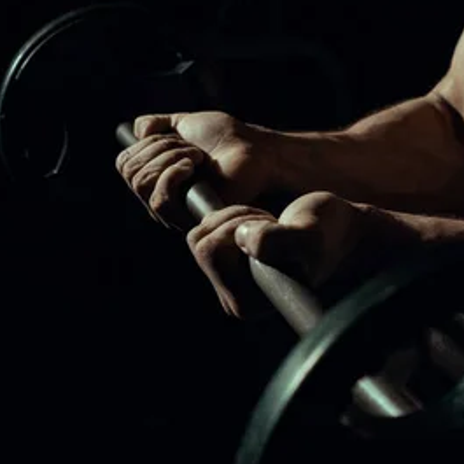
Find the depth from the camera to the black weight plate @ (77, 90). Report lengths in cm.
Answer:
194.9 cm
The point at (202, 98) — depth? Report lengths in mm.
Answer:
2001 mm
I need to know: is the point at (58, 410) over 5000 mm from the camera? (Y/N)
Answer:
N
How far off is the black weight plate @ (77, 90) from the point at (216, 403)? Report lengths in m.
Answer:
0.727 m
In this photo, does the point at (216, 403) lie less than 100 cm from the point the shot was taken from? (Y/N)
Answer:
N
